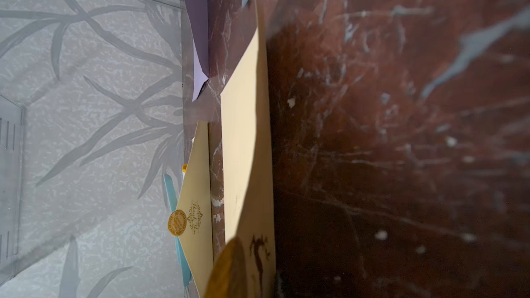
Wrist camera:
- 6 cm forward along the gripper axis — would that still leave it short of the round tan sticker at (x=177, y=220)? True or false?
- true
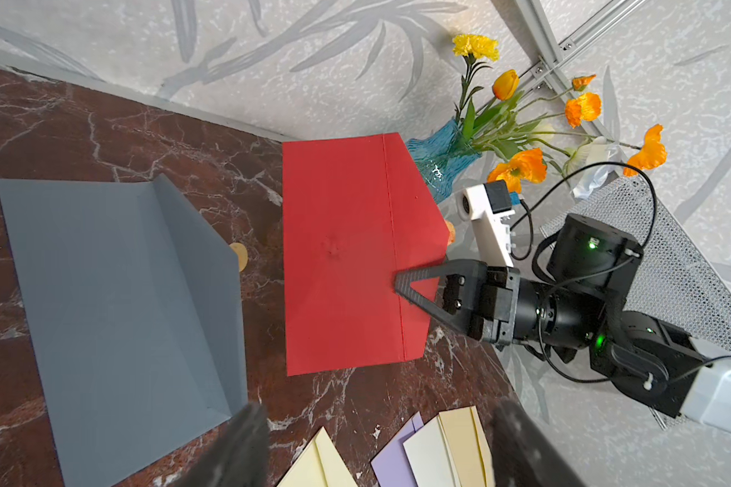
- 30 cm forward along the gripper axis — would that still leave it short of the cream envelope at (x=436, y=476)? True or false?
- false
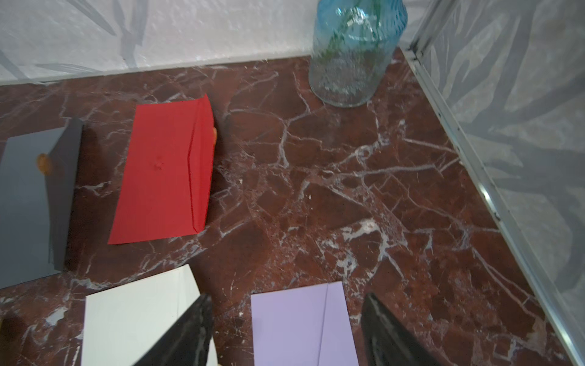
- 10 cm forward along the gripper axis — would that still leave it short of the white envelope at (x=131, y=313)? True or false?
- false
